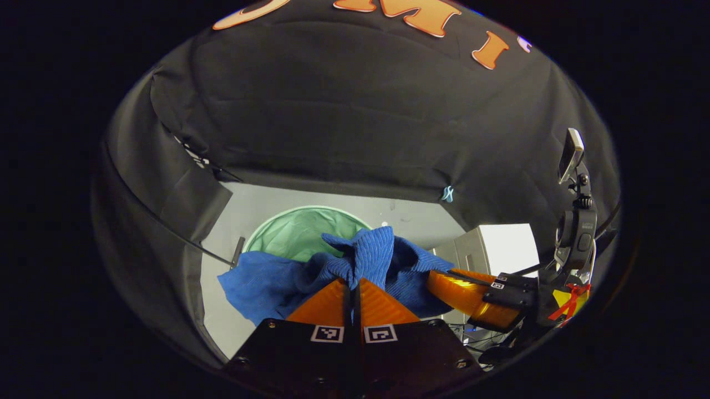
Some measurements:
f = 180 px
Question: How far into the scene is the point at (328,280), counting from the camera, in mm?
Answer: 145 mm.

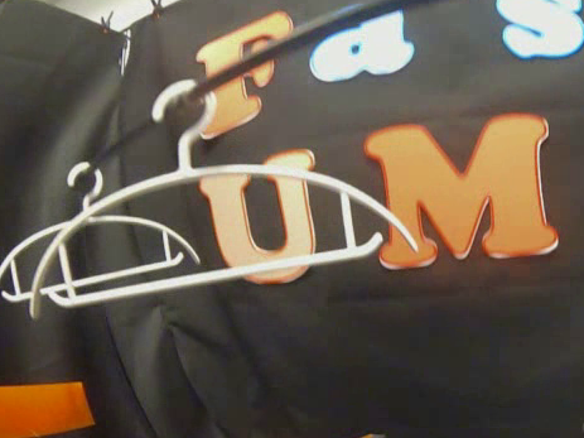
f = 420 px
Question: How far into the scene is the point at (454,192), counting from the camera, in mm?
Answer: 740 mm.

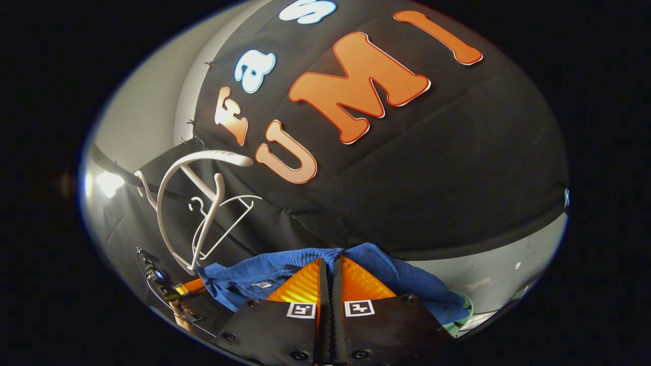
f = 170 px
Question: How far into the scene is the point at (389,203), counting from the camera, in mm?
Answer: 683 mm.

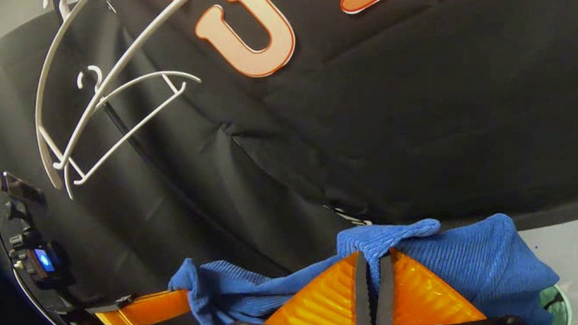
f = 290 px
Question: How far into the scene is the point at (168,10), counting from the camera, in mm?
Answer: 152 mm.

